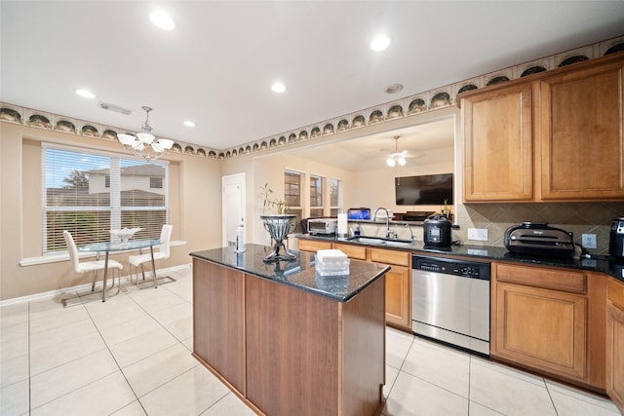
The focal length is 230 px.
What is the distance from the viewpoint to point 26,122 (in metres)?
3.18

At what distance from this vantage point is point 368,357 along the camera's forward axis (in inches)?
53.6

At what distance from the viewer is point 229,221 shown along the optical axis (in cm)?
535

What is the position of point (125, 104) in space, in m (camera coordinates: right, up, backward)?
(-2.48, 1.37, -3.04)

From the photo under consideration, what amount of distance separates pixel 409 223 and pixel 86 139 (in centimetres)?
510

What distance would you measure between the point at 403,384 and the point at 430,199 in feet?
17.8

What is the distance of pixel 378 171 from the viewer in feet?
24.9

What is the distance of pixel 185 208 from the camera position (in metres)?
4.91

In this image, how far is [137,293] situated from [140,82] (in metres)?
3.00

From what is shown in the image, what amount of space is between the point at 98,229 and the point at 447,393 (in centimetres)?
530

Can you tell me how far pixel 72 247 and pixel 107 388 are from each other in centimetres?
240

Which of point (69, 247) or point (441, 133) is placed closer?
point (69, 247)

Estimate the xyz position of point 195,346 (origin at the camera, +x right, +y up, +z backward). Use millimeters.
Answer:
(-1044, -1240, -2049)

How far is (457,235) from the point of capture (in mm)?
2580

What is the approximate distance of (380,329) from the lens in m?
1.53

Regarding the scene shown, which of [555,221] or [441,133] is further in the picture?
[441,133]

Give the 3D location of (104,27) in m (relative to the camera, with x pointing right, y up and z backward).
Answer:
(-1.59, 1.38, -1.75)

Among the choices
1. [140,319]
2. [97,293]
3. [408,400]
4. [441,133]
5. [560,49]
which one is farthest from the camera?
[441,133]

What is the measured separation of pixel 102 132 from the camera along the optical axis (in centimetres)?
382

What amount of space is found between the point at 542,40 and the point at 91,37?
370cm

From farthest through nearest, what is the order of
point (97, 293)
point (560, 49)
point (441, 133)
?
point (441, 133)
point (97, 293)
point (560, 49)

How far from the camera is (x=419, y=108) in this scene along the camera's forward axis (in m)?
2.80

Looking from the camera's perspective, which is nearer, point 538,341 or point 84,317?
point 538,341
